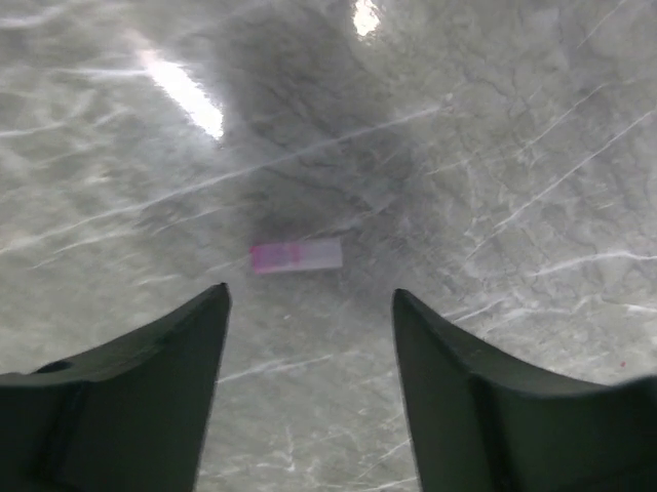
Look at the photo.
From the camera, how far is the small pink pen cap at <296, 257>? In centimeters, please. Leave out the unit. 17.9
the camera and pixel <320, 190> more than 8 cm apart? Yes.
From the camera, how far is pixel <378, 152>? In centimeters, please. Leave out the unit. 15.7
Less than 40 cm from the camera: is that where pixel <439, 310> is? Yes.
